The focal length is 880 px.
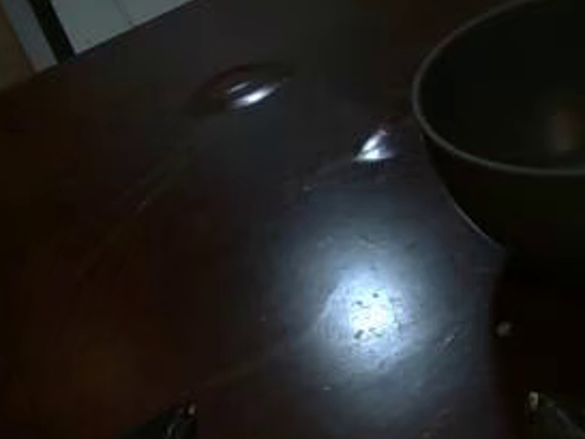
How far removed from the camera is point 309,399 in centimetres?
27.0

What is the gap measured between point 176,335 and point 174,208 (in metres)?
0.08

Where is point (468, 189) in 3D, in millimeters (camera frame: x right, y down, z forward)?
(49, -8, 247)

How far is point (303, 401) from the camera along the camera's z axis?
0.27 metres

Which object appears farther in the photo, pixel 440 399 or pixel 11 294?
pixel 11 294

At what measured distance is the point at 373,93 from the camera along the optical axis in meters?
0.40

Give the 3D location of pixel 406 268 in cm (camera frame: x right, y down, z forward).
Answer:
(4.0, 1.8, 30.7)

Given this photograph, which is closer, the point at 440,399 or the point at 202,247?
the point at 440,399

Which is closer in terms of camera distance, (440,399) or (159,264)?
(440,399)

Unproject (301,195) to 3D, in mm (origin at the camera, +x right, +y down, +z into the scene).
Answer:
(3, -9, 358)

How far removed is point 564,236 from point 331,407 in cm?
8.7

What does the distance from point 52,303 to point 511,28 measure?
0.20 metres

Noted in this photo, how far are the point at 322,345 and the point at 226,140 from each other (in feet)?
0.48

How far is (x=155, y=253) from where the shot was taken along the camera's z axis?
35.5 cm

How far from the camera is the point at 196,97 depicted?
1.464 ft

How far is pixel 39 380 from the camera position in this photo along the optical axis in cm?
31.3

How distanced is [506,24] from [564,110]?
0.03 meters

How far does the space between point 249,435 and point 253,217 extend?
112mm

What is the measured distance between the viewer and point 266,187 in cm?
36.9

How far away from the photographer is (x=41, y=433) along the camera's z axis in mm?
290

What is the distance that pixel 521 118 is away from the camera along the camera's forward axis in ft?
0.95
